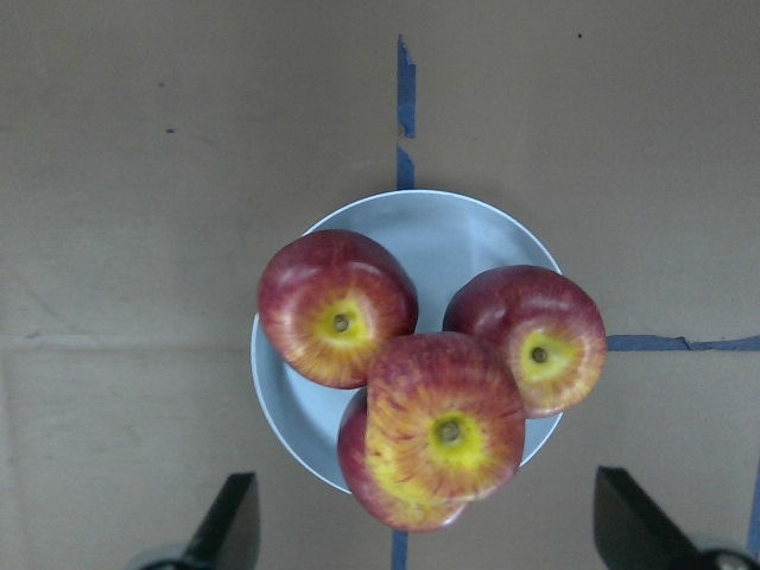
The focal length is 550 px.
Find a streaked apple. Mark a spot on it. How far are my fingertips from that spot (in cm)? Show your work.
Where the fingertips would meet: at (423, 485), depth: about 16.0 cm
Streaked apple: at (336, 293), depth: about 24.6 cm
Forward = object depth - fingertip depth = 24.6 - 16.0 = 8.6 cm
Right of the fingertips: about -3.2 cm
Down from the fingertips: about -5.5 cm
Distance = sqrt(forward^2 + right^2 + down^2) = sqrt(8.6^2 + (-3.2)^2 + (-5.5)^2) = 10.7 cm
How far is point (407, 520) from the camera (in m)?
0.27
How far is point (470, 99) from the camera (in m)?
0.30
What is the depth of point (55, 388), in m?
0.32
